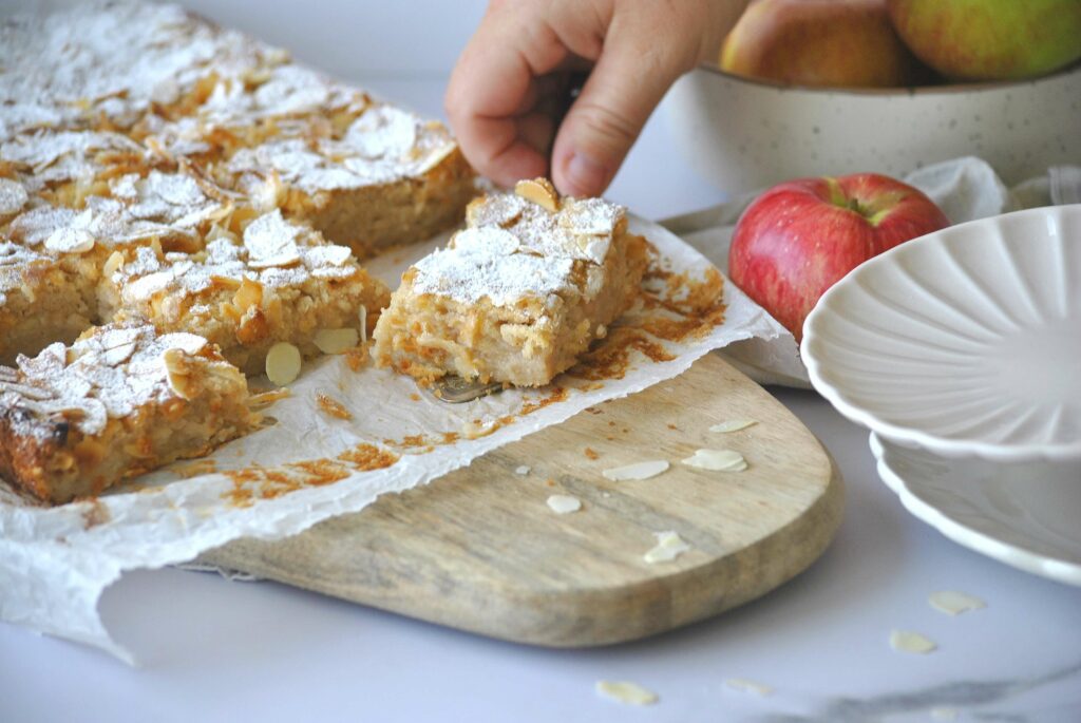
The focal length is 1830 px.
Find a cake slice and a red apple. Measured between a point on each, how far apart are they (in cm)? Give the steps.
Cake slice: at (249, 290), depth: about 50.6 cm
Red apple: at (821, 238), depth: about 51.2 cm
Difference across the image: about 16.0 cm
Depth difference = 51.2 - 50.6 = 0.6 cm
Straight-line distance = sqrt(difference across the image^2 + depth difference^2) = sqrt(16.0^2 + 0.6^2) = 16.0 cm
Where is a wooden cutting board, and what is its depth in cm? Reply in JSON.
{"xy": [598, 545], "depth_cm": 42.4}
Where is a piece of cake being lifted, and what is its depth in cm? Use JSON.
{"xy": [514, 288], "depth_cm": 49.5}
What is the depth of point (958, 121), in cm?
58.7
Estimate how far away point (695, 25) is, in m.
0.56
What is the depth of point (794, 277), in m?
0.52
